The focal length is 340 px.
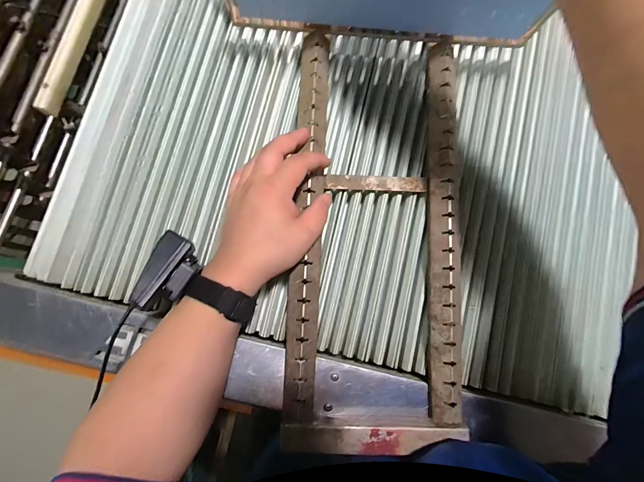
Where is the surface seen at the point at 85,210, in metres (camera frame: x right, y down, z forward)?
(-0.251, -0.032, 0.362)

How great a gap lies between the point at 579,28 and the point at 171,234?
324 mm

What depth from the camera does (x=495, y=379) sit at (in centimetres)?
36.9

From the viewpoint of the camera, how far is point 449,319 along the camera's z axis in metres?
0.34

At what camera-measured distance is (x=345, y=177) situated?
14.91 inches

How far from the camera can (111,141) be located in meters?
0.38

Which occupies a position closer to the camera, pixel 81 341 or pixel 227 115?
pixel 81 341

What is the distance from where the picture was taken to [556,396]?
369 millimetres

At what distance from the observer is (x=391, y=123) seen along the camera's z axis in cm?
40.8

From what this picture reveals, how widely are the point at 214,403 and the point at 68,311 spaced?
177 mm

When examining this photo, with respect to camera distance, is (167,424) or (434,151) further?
(434,151)

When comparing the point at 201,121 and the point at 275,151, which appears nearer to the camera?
the point at 275,151

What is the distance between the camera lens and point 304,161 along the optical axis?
1.055ft

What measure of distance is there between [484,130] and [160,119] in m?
0.38

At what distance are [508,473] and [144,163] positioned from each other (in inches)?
17.13

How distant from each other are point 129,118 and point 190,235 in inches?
5.99

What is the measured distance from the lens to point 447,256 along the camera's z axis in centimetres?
35.2

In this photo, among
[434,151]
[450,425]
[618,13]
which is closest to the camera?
[618,13]

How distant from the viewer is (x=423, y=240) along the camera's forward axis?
0.39m

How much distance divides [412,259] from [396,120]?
0.551 feet

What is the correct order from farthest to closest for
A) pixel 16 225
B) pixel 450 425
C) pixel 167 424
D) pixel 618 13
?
pixel 16 225 > pixel 450 425 > pixel 167 424 > pixel 618 13

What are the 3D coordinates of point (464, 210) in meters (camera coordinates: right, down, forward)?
(0.164, -0.035, 0.392)

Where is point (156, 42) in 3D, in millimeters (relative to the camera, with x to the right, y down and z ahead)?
(-193, -230, 396)
